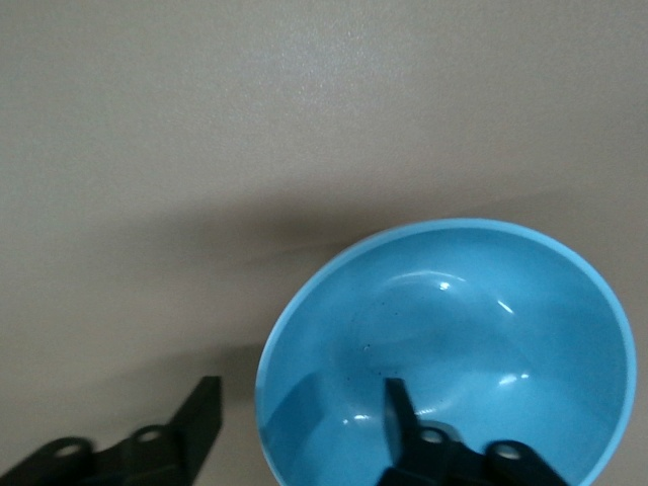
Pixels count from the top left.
The blue bowl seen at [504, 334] sits 3.6 inches from the gripper's fingertips.
